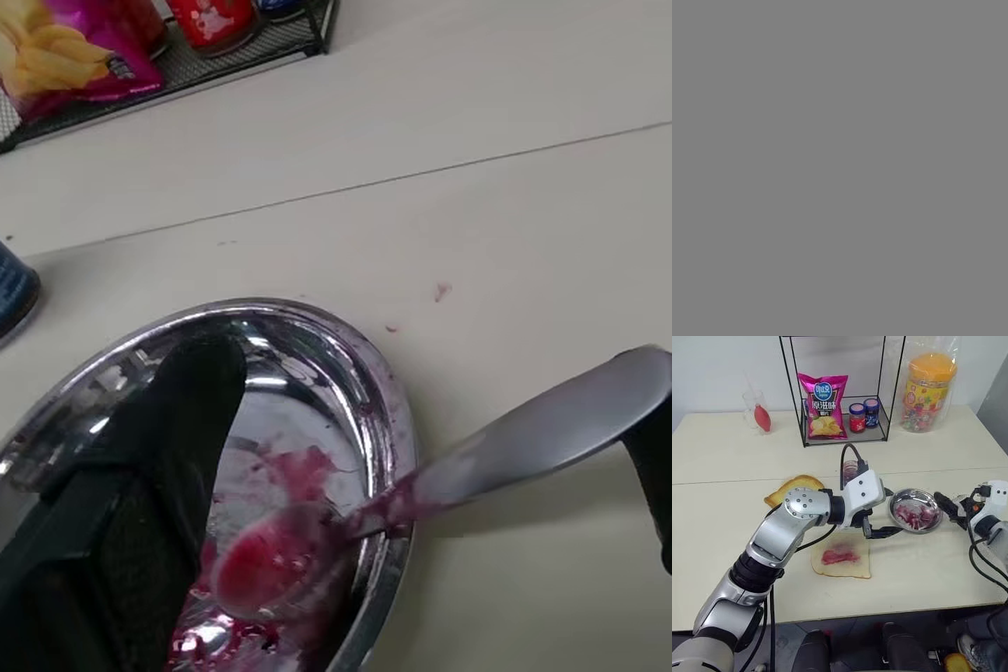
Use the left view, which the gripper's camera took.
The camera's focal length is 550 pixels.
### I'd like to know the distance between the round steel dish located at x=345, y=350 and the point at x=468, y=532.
60 millimetres

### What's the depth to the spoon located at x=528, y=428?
93 millimetres

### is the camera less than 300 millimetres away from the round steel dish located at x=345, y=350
yes

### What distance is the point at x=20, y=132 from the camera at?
472 millimetres

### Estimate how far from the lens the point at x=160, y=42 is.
480 millimetres

